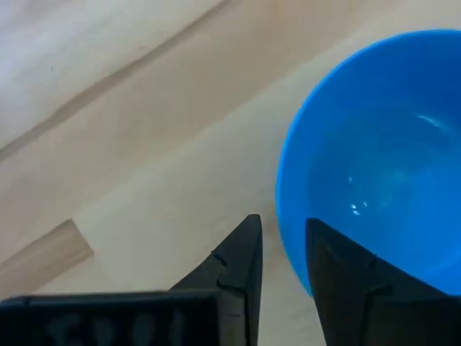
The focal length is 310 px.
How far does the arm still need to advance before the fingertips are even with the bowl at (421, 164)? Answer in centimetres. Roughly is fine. I'd say 5 cm.
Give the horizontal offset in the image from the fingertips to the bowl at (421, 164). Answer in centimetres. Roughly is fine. Maybe 7 cm to the right.
